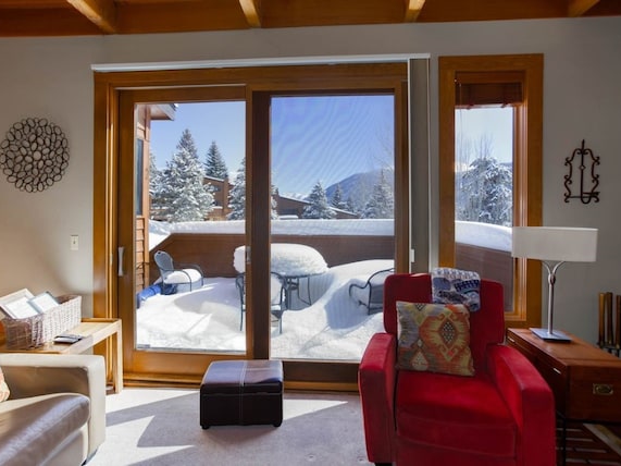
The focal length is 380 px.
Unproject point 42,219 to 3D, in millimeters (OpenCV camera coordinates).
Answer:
(-2097, -107, 2927)

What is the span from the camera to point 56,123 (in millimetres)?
2911

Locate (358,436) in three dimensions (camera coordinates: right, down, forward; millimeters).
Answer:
(284, 1209, 2259)

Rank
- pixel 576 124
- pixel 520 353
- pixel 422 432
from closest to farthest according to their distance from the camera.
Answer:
pixel 422 432 < pixel 520 353 < pixel 576 124

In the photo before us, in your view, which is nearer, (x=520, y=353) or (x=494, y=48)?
(x=520, y=353)

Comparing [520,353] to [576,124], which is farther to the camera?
[576,124]

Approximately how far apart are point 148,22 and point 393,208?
2341 millimetres

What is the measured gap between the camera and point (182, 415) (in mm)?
2471

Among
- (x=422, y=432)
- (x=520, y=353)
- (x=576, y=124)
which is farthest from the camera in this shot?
(x=576, y=124)

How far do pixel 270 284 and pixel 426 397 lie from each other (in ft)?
4.81

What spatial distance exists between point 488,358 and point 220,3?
9.91ft

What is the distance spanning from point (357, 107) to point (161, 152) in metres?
1.58

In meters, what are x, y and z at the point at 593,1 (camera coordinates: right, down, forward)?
(1.85, -1.51, 2.51)

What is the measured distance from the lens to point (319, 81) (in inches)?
111

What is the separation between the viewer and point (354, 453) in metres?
2.09

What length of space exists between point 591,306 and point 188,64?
3.39 meters

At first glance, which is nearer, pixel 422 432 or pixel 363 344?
pixel 422 432

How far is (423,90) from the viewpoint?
2726 millimetres

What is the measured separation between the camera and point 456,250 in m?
2.80

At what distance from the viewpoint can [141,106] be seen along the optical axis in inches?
118

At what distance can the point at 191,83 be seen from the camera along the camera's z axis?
9.42 feet

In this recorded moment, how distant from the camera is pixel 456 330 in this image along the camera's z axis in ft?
6.99

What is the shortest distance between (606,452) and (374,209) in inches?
76.6
